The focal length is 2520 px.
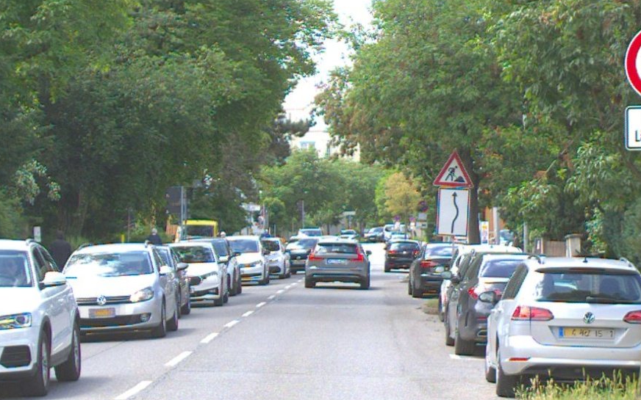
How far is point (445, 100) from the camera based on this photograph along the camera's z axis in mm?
51458

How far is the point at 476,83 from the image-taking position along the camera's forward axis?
49.7 m

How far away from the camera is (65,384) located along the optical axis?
2514 cm

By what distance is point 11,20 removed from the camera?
54453mm

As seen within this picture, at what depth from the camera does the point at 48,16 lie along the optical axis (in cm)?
6114

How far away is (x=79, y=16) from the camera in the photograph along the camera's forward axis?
5960 cm

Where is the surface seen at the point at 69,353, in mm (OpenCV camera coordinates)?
(-2532, 1542, 25413)

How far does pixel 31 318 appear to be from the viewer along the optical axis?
976 inches

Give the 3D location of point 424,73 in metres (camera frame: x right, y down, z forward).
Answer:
(2.08, -2.51, 50.65)

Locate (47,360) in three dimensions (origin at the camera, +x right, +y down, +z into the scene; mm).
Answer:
(-2682, 1562, 24729)

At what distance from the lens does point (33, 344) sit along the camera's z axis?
24.6 metres

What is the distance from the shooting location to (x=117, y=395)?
2470 centimetres
